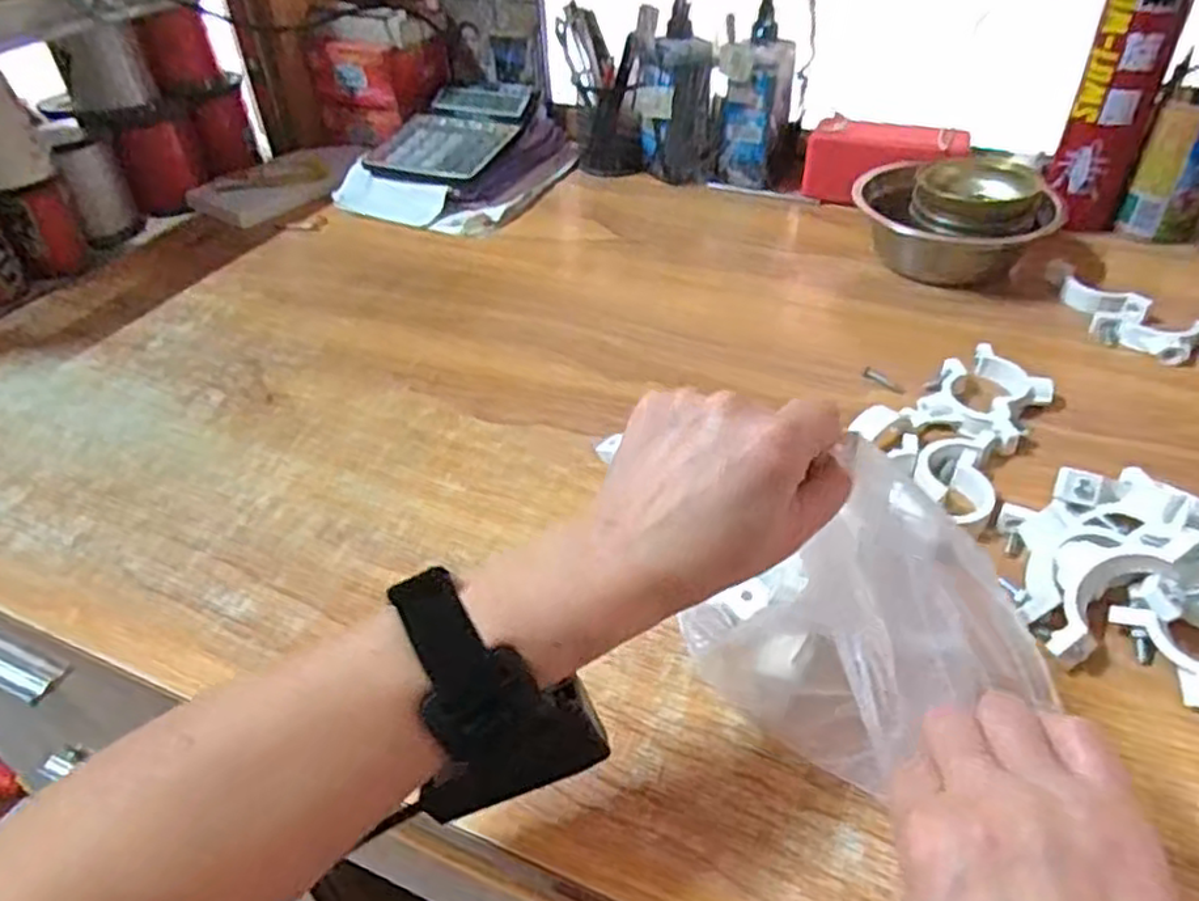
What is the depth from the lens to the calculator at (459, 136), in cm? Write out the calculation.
Edges: (363, 163), (536, 94)
Actual span parallel to the image plane ≈ 20.4 cm
Apparent span = √((536 − 363)² + (163 − 94)²) = 186 px
Focal length ≈ 810 px
Distance = focal length × actual span ÷ apparent span = 810 × 20.4 ÷ 186 = 88.8 cm
